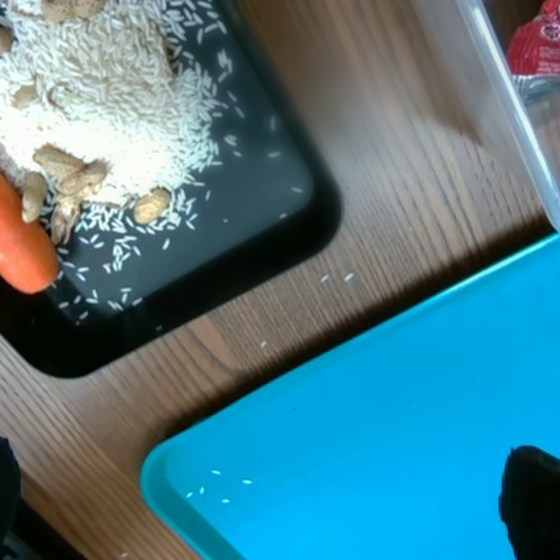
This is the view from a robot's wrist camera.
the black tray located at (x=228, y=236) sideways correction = left: 1.7 cm
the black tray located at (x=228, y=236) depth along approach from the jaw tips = 19.4 cm
